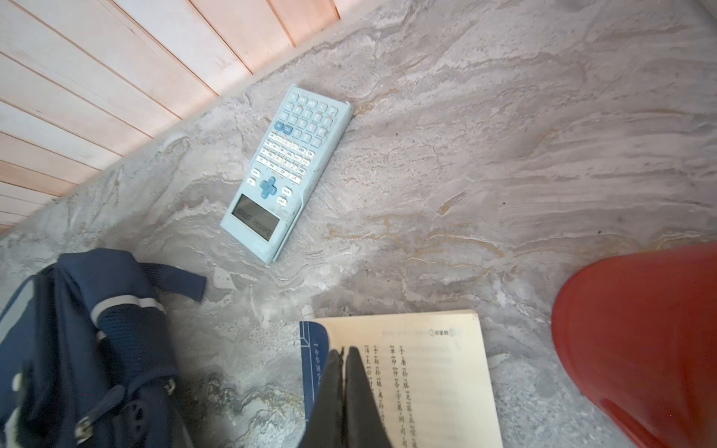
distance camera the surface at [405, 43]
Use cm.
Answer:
Approximately 24.5 cm.
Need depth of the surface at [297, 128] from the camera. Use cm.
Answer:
Approximately 25.4 cm.
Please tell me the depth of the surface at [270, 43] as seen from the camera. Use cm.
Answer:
Approximately 32.5 cm.
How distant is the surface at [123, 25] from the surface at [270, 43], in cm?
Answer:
Approximately 15.8 cm.
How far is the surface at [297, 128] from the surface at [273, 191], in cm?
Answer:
Approximately 6.5 cm.
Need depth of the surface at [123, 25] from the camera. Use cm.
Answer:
Approximately 27.9 cm.
